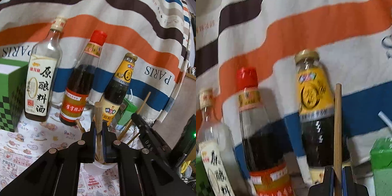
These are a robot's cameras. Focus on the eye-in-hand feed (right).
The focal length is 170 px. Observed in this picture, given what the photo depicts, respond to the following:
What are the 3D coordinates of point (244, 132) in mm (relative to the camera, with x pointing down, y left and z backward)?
(48, 78, -242)

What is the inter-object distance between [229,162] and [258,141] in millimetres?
84

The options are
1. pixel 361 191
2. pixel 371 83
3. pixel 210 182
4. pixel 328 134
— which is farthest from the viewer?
pixel 210 182

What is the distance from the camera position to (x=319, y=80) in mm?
197

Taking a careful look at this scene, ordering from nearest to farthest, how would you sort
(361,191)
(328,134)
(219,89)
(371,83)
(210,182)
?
(361,191)
(328,134)
(371,83)
(210,182)
(219,89)

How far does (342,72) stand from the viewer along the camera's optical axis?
22.2 cm

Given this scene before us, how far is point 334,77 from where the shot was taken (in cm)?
22.3

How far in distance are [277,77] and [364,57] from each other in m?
0.130

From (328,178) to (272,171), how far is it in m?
0.145

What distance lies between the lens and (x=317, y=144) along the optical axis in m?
0.185

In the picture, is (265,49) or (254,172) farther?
(265,49)

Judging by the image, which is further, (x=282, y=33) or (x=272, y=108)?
(x=272, y=108)

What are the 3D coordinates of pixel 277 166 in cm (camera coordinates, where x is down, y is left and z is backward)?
(9.8, 2.8, -22.5)

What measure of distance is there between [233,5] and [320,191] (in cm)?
36.4

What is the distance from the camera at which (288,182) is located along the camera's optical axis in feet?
0.751

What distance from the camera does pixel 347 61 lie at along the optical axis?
221 millimetres

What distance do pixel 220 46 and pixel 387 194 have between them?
36.7cm

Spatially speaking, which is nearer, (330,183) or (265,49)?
(330,183)

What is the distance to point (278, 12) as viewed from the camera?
23.5 centimetres

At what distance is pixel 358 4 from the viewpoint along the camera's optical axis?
22.0cm

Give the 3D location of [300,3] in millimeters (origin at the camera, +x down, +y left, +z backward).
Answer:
(-148, 0, -229)

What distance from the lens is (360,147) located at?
0.225 meters

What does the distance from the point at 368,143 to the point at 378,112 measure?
51 mm
